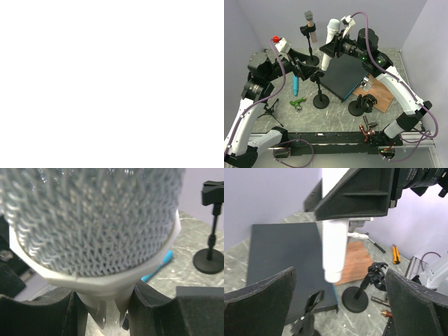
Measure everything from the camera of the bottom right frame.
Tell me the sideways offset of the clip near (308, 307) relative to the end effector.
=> Left by 5.3 centimeters.
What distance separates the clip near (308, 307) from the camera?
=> Roughly 23.4 centimeters.
